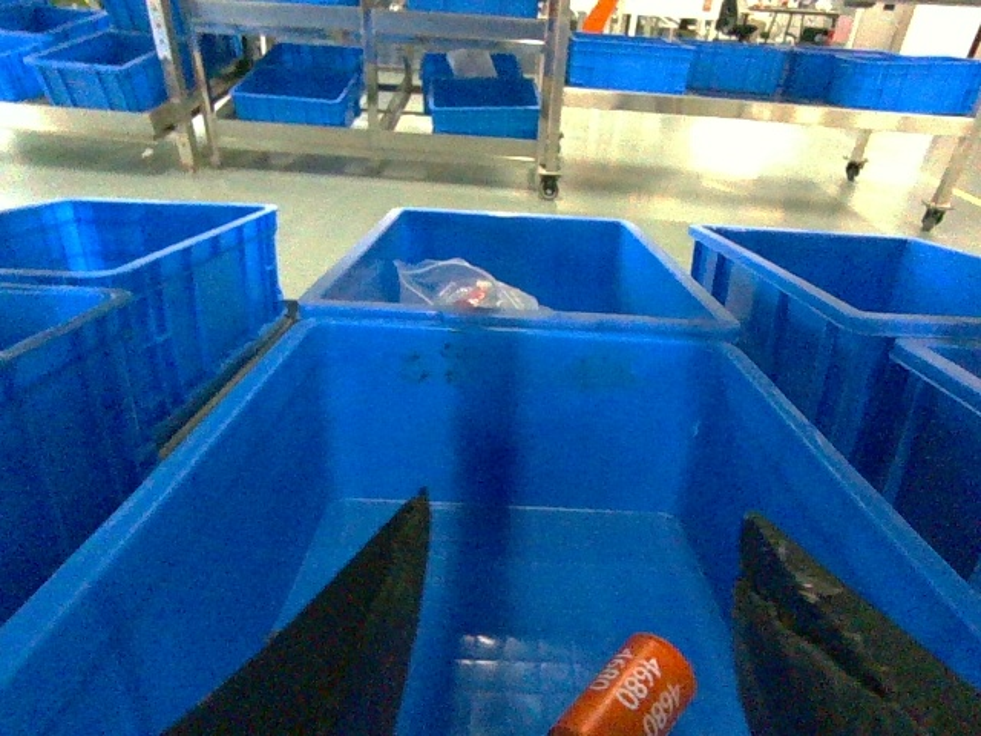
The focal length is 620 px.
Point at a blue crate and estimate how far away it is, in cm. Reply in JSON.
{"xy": [593, 272], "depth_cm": 91.5}
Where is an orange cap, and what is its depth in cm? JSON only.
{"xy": [641, 690], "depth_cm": 31.1}
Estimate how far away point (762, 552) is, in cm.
8.9
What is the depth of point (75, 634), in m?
0.20
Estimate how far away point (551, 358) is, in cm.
46.4
